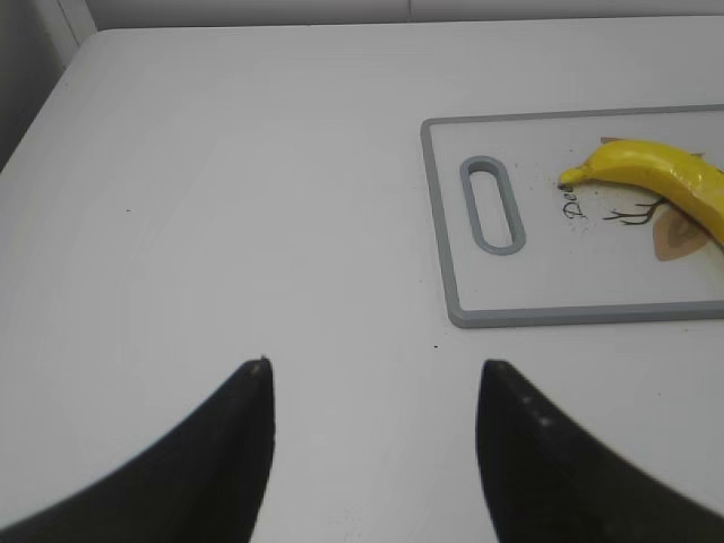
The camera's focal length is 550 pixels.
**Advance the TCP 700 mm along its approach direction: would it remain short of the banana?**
Nope

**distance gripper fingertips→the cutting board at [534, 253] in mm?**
330

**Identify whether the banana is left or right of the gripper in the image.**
right

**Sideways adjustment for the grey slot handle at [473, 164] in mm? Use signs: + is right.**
91

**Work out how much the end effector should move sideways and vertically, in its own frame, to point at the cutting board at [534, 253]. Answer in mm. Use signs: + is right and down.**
[125, 74]

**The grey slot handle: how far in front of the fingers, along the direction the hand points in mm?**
384

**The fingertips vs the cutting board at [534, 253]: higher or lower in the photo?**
Lower

